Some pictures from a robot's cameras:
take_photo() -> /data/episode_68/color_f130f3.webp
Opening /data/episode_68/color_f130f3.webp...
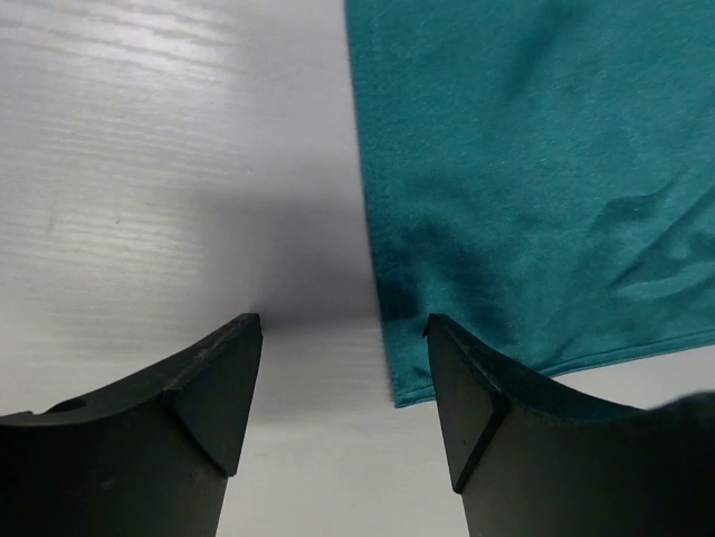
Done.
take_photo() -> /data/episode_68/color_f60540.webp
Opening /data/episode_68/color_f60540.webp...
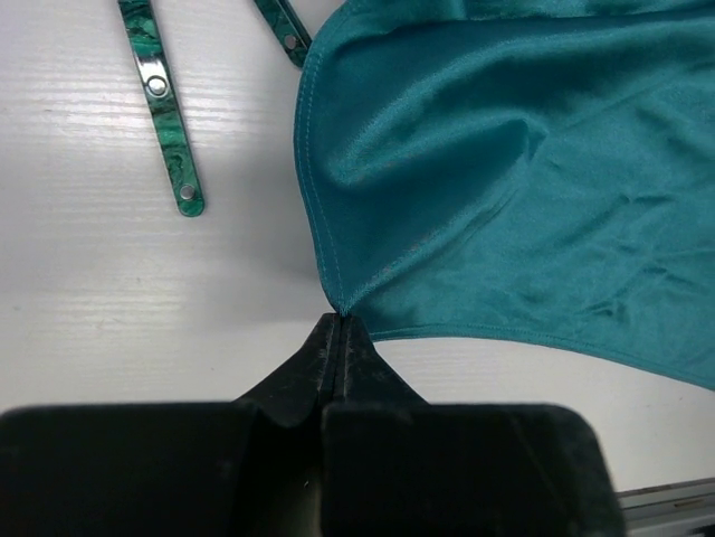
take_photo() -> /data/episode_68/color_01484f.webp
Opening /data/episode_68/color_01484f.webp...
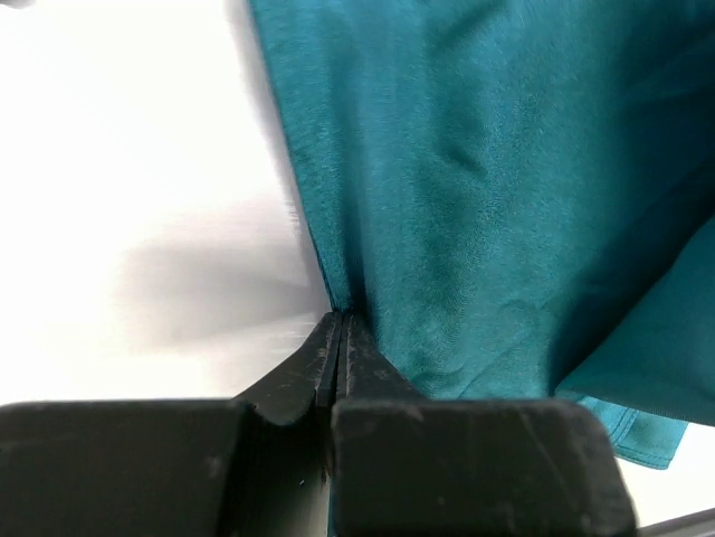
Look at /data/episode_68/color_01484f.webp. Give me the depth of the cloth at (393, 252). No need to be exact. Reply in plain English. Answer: It's about 14 centimetres away.
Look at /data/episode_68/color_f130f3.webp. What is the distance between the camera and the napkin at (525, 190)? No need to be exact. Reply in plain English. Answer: Somewhere near 15 centimetres.
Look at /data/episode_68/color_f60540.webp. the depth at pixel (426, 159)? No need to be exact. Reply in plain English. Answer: Looks like 22 centimetres.
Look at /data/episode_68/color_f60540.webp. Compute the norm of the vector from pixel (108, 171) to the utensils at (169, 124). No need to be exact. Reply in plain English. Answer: They're about 4 centimetres apart.
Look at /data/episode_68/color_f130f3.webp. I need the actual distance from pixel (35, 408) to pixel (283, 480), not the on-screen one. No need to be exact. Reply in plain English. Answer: 10 centimetres
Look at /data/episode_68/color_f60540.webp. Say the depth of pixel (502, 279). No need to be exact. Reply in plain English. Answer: The camera is 26 centimetres from pixel (502, 279).
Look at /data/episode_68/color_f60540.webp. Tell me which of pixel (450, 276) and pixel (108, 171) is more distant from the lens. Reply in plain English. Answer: That's pixel (450, 276).
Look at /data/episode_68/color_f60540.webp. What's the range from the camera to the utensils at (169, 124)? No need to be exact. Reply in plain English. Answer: It's roughly 19 centimetres from the lens.
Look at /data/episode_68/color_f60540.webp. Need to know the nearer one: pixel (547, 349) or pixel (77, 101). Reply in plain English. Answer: Pixel (77, 101), I think.
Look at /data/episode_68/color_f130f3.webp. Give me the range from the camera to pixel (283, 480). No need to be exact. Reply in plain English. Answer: It's roughly 18 centimetres from the lens.
